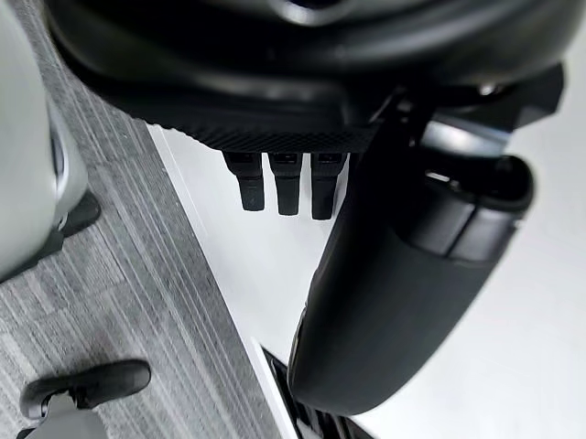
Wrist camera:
Q1. From where this photo was taken, how far away is point (361, 342)? I need it in metres. Reply in plain English.
A1. From where the picture was taken, point (361, 342) is about 0.057 meters away.

Q2. Which one is closer up, point (545, 373) or point (207, 298)? Reply in plain English.
A2. Between point (545, 373) and point (207, 298), the one that comes first in depth is point (545, 373).

Q3. I'm wondering how far point (199, 416) is from point (545, 373). I need it in metres. Reply in plain English.
A3. The distance from point (545, 373) to point (199, 416) is 0.688 meters.

Q4. Point (314, 389) or point (154, 375): which one is farther away from the camera? Reply in plain English.
A4. Out of point (314, 389) and point (154, 375), the one further from the camera is point (154, 375).

Q5. How far is it from point (314, 389) over to point (207, 298)? I need it in metres. Reply in plain English.
A5. The vector from point (314, 389) to point (207, 298) has a length of 0.594 meters.

Q6. Say the depth of point (199, 416). I need it in metres. Reply in plain English.
A6. The distance between the lens and point (199, 416) is 0.607 meters.

Q7. Find the distance between point (103, 386) and the camera. I need it in metres. Reply in plain English.
A7. The z-distance from the camera to point (103, 386) is 0.499 meters.

Q8. how far apart point (103, 386) and point (154, 375)
I need it in metres. Reply in plain English.
A8. The Euclidean distance from point (103, 386) to point (154, 375) measures 0.087 meters.

